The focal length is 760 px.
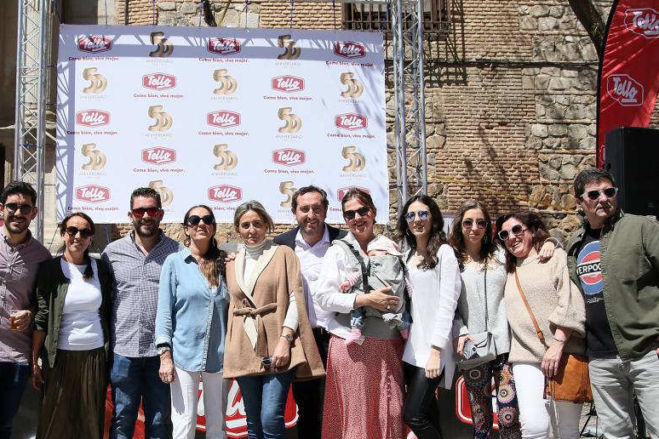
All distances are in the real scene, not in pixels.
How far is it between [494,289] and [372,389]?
3.21 feet

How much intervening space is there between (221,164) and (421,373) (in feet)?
15.4

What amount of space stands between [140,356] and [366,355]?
4.85 ft

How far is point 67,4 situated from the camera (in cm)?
1242

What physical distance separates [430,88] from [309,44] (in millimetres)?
5084

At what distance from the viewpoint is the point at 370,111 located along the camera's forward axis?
9200 millimetres

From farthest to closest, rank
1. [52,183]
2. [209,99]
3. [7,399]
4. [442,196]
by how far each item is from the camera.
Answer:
1. [442,196]
2. [52,183]
3. [209,99]
4. [7,399]

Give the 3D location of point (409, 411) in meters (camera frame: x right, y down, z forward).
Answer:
(0.49, 1.17, 4.69)

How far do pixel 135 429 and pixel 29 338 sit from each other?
1343mm

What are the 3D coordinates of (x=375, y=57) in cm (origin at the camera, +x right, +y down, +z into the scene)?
(55, -195, 937)

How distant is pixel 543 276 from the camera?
4.76 meters

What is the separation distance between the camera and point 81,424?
16.1ft

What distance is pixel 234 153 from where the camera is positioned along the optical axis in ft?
28.8

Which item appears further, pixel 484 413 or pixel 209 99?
pixel 209 99

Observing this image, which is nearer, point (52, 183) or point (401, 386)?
point (401, 386)

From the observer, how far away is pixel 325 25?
13.5m

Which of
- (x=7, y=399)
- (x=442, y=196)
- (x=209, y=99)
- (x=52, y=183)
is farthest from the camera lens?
(x=442, y=196)

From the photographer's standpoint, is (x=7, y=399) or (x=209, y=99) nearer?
(x=7, y=399)

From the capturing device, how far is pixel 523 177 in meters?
14.0

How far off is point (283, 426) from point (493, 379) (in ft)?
4.42

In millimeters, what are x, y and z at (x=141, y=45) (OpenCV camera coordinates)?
(-2165, -2007, 8748)

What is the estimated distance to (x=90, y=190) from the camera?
27.3ft

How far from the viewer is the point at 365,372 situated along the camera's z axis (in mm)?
4662
